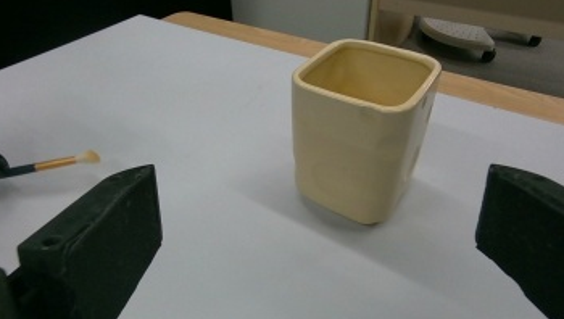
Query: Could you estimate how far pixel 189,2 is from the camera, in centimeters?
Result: 158.6 cm
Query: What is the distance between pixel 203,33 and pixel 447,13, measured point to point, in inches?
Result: 43.2 in
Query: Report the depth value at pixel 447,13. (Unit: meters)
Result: 1.294 m
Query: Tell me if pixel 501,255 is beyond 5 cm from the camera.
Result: Yep
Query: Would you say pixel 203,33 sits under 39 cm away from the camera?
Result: Nope
